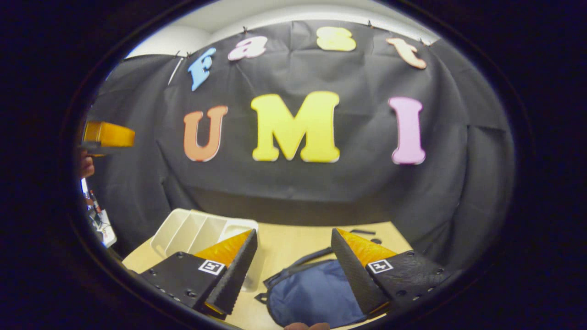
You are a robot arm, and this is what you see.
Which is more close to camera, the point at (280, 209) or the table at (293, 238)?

the table at (293, 238)

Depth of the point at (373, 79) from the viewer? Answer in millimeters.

426 mm

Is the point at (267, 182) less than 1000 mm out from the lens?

yes

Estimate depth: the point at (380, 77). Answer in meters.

0.410 m

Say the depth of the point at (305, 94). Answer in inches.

19.9 in

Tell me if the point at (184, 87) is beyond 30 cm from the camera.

yes

